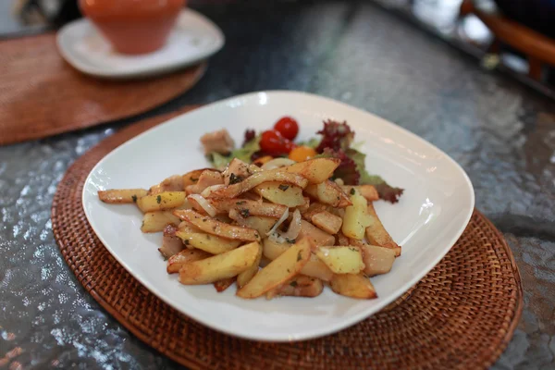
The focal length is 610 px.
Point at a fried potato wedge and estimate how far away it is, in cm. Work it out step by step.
Position in the image: (259, 180)
Endpoints: (210, 194), (305, 178)
Size in the image = √((305 − 210)² + (194 − 178)²) = 96 px
Real size ≈ 6.4 cm
Depth = focal length × real size ÷ size in the image = 610 × 6.4 ÷ 96 = 40.7 cm
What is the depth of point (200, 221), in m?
0.39
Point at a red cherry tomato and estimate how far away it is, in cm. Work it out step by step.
Position in the image: (275, 143)
Endpoints: (261, 138), (291, 149)
Size in the image = √((291 − 261)² + (149 − 138)²) = 32 px
Real size ≈ 2.7 cm
Depth = focal length × real size ÷ size in the image = 610 × 2.7 ÷ 32 = 51.5 cm
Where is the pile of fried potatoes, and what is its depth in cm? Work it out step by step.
Position in the image: (267, 230)
Endpoints: (101, 200), (398, 247)
Size in the image = √((398 − 101)² + (247 − 200)²) = 301 px
Real size ≈ 19.4 cm
Depth = focal length × real size ÷ size in the image = 610 × 19.4 ÷ 301 = 39.3 cm
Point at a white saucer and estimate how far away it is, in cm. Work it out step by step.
Position in the image: (121, 66)
Endpoints: (60, 53), (223, 42)
Size in the image = √((223 − 60)² + (53 − 42)²) = 163 px
Real size ≈ 18.2 cm
Depth = focal length × real size ÷ size in the image = 610 × 18.2 ÷ 163 = 68.1 cm
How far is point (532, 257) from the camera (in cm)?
42.9
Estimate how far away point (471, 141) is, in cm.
58.1
